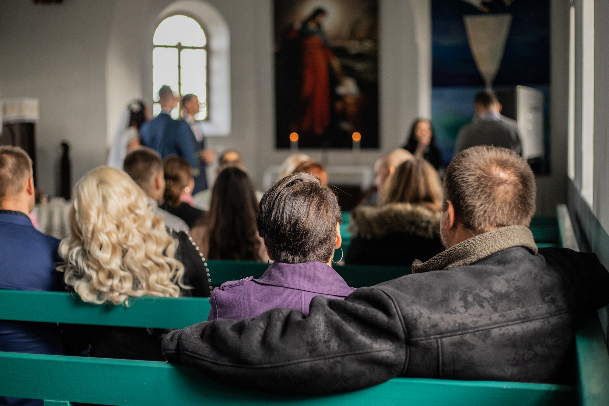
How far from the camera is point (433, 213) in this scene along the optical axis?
304cm

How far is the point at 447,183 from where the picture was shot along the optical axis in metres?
1.50

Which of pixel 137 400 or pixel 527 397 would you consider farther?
pixel 137 400

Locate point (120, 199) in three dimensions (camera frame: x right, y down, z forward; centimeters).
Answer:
(-70, -1, 235)

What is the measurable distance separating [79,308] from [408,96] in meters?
8.65

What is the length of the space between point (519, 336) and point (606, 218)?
1160 millimetres

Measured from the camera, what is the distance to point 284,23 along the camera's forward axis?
11.2 meters

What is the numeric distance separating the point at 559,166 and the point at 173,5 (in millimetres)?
7127

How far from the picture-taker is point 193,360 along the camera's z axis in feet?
4.23

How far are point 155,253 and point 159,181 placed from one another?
1.27 metres

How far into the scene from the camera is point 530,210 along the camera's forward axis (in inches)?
57.5

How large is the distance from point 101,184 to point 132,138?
580 centimetres

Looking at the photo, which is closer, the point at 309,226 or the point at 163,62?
the point at 309,226

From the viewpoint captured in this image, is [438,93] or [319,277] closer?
[319,277]

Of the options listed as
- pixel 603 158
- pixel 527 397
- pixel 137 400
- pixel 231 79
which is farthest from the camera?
pixel 231 79

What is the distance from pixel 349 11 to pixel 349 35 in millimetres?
421

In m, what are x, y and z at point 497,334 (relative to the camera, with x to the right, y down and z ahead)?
(0.37, 0.25, 1.19)

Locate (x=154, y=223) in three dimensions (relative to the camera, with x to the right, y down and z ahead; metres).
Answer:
(-0.59, 0.08, 2.44)

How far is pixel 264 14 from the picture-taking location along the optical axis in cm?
1131

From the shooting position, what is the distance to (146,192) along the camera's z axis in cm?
358

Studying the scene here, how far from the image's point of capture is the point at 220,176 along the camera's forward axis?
3.35 meters

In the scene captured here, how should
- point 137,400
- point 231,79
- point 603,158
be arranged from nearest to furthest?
point 137,400
point 603,158
point 231,79

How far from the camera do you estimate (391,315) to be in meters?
1.15
